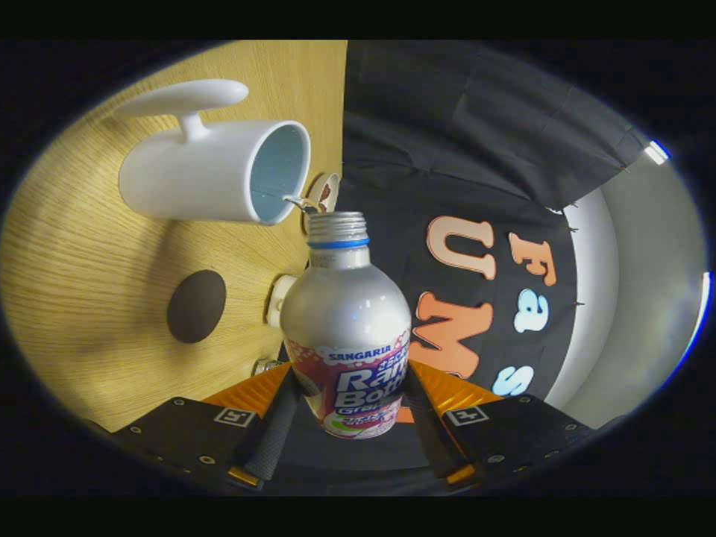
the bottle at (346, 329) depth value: 9cm
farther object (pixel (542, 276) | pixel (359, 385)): pixel (542, 276)
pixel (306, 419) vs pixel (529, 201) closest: pixel (306, 419)
